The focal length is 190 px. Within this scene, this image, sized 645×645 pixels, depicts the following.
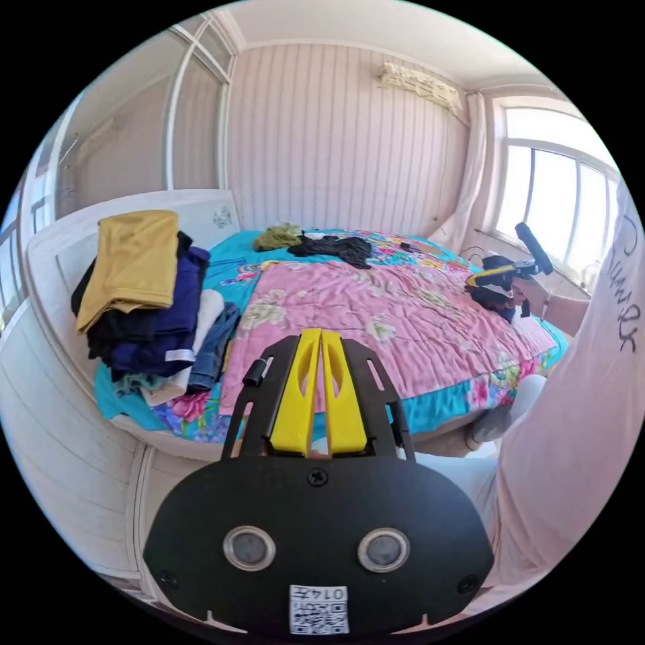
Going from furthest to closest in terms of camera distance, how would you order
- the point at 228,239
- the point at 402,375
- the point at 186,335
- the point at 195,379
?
the point at 228,239, the point at 402,375, the point at 195,379, the point at 186,335

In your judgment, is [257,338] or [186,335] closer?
[186,335]

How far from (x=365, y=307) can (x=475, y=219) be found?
8.907 ft

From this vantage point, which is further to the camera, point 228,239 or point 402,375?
point 228,239

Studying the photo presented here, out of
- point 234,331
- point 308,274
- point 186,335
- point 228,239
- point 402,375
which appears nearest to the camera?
point 186,335

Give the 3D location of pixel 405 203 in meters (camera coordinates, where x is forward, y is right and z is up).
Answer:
(2.136, 1.100, 1.725)

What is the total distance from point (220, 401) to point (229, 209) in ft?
7.37

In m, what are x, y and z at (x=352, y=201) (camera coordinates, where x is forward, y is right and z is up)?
(2.113, 0.347, 1.645)

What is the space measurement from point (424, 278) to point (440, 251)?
1.19m

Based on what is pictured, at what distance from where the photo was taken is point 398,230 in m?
2.39

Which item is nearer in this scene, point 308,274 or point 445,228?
point 308,274

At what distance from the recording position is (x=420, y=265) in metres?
1.37

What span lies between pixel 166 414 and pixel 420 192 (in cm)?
320.2

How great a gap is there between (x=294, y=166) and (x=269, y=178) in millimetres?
343

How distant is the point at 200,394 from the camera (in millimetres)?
437

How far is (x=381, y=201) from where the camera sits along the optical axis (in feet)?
6.94

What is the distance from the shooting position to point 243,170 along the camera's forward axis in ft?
5.54

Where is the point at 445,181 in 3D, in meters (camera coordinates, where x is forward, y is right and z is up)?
(1.863, 1.716, 2.113)

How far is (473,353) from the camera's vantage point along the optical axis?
1.909ft

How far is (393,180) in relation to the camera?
1.92m

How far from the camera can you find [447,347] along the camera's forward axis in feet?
2.03

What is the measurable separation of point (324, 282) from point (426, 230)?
7.984ft

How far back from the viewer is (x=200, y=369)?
428mm
